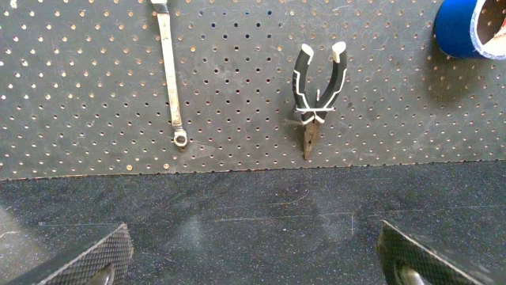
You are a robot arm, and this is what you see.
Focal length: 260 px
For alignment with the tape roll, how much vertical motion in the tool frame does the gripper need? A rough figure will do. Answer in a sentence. Viewed through the wrist-mounted camera, the tape roll is displaced vertically from the gripper's boresight by 67 millimeters up.
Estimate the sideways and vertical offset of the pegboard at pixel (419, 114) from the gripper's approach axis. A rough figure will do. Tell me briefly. Go 223 millimeters right and 49 millimeters down.
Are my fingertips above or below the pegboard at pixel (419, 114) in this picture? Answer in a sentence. In the picture, the fingertips are below the pegboard at pixel (419, 114).
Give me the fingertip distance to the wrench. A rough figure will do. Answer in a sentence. The gap from the gripper tips to the wrench is around 272 millimeters.
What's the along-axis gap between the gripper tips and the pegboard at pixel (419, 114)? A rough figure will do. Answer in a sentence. The axial distance from the jaws to the pegboard is 281 millimeters.
